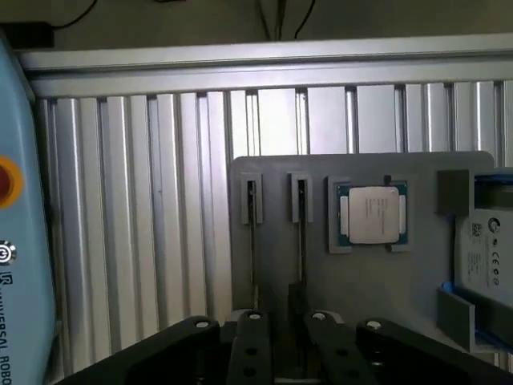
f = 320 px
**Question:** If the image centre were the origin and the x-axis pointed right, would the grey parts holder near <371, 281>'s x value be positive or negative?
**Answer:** positive

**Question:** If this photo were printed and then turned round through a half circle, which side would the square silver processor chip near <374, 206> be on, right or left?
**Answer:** left

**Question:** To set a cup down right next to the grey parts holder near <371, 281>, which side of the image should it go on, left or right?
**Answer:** right

